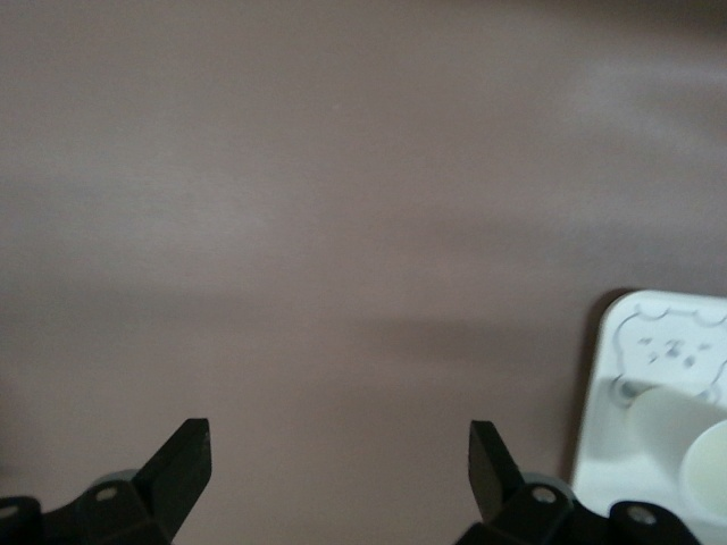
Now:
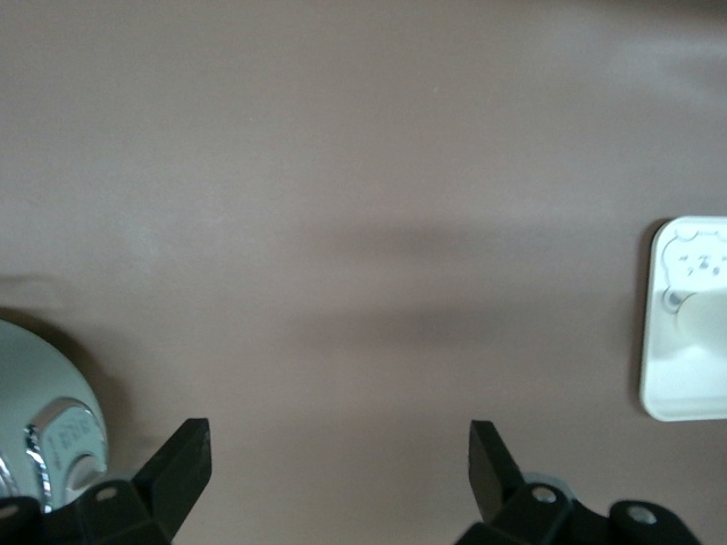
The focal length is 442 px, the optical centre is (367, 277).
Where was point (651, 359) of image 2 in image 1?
[586, 459]
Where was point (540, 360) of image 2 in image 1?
[442, 440]
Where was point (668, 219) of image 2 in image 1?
[628, 290]
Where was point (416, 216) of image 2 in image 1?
[302, 253]
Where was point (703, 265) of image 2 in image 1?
[672, 352]
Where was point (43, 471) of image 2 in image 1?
out of view
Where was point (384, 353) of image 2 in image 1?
[253, 406]
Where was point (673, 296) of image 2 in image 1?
[625, 387]
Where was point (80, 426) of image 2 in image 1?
out of view
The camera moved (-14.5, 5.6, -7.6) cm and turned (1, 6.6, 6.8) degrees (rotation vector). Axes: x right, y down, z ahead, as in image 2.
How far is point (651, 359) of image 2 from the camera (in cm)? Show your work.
Same point in image 1: (586, 459)
Lens distortion: small
With the camera's turn undone = (586, 459) rotated by (-1, -6.6, -6.8) degrees = (546, 435)
Parallax in x = 546 - 651 = -105 px
Pixels from centre = 546 - 367 = 179 px
Depth = (focal length * move right - pixels from centre * move ahead) / parallax = (442 * (-14.5) - 179 * (-7.6)) / (-105) = (-6409 - (-1360.4)) / (-105) = -5048.6 / (-105) = 48.1 cm
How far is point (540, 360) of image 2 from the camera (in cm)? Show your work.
Same point in image 1: (442, 440)
Lens distortion: small
With the camera's turn undone = (442, 440) rotated by (-1, -6.6, -6.8) degrees = (410, 439)
Parallax in x = 410 - 540 = -130 px
Pixels from centre = 410 - 367 = 43 px
Depth = (focal length * move right - pixels from centre * move ahead) / parallax = (442 * (-14.5) - 43 * (-7.6)) / (-130) = (-6409 - (-326.8)) / (-130) = -6082.2 / (-130) = 46.8 cm
